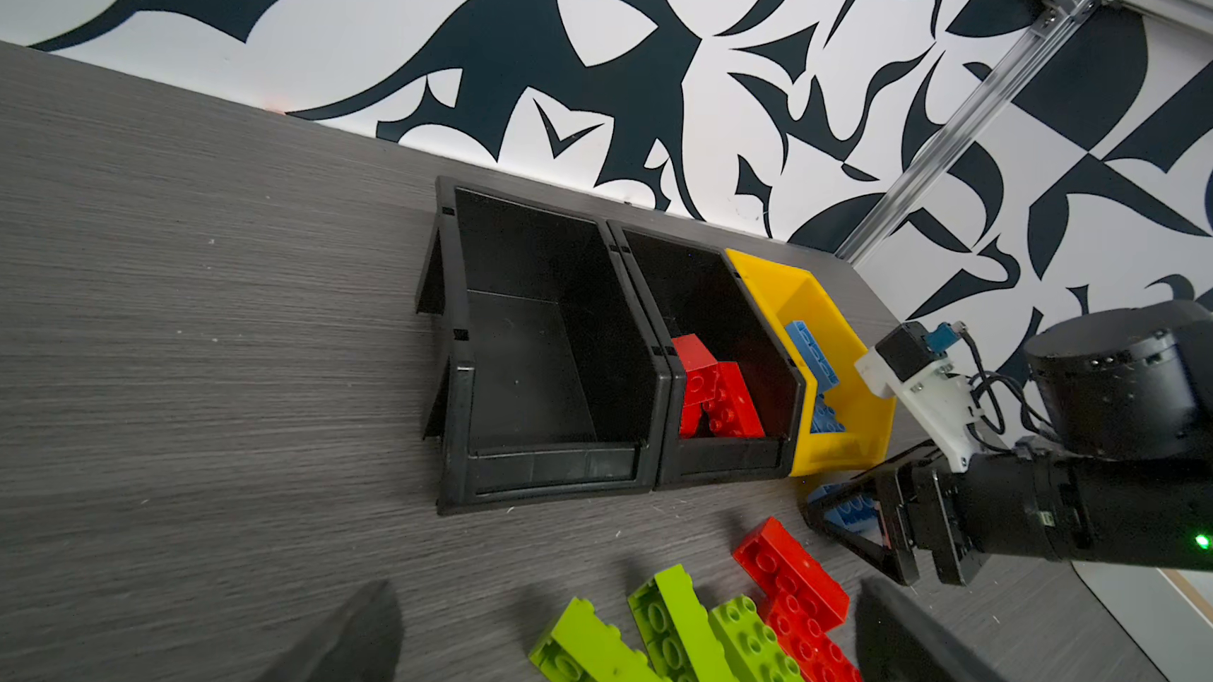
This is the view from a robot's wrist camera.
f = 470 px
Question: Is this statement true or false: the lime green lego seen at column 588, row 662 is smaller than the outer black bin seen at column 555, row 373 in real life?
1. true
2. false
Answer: 1.

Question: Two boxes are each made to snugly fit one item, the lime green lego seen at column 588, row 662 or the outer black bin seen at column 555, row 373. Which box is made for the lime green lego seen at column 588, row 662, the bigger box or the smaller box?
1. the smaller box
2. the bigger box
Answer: 1.

